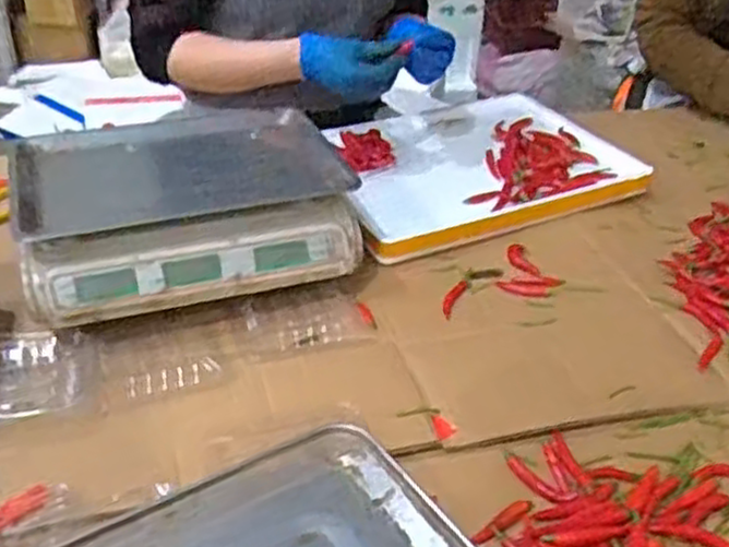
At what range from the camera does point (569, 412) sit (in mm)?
715

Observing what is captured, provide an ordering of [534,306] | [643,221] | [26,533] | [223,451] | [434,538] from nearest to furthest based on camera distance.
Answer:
[434,538], [26,533], [223,451], [534,306], [643,221]

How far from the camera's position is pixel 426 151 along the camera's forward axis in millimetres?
1070

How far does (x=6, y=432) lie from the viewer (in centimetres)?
67.1

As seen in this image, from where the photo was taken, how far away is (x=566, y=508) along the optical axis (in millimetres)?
631

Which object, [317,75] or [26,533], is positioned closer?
[26,533]

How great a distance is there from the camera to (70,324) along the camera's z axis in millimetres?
766

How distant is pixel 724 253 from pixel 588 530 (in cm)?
42.6

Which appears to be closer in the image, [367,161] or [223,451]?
[223,451]

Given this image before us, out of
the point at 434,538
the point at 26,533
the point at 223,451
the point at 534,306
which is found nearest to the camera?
the point at 434,538

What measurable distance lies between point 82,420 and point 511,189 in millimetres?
577

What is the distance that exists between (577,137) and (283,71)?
0.414 metres

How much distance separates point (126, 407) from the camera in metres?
0.698

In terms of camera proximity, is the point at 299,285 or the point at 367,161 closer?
the point at 299,285

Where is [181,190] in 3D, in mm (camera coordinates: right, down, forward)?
(-210, -95, 938)

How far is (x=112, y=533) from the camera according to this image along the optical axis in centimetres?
47.3

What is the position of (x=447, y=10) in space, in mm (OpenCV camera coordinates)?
(243, -764, 2371)

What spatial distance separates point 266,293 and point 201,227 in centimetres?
9.3

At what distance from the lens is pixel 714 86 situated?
48.75 inches

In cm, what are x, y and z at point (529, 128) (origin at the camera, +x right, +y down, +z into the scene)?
(23.3, -20.4, 114.4)

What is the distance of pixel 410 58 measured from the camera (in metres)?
1.005

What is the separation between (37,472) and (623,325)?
54.6 centimetres

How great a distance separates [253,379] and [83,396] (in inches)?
5.77
